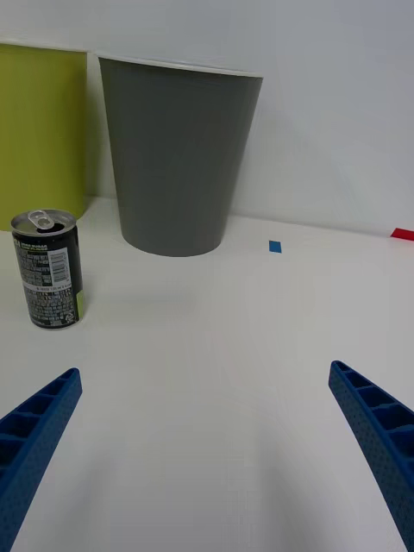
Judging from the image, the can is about 4.3 inches long.
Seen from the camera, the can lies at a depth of 11.2 inches.
